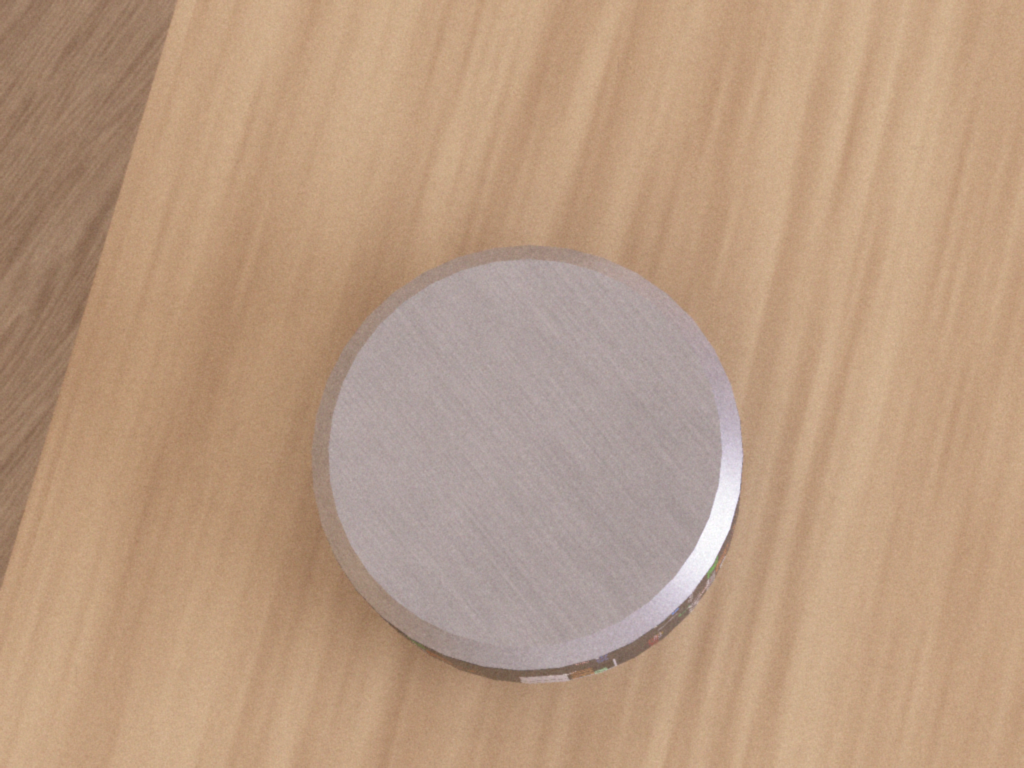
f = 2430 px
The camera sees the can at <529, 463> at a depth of 18.6 in.
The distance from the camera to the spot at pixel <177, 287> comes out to 20.6 in.
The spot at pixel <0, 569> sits 80.0 in from the camera.
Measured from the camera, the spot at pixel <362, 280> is 20.5 in away.
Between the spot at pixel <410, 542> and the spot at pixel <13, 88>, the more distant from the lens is the spot at pixel <13, 88>.
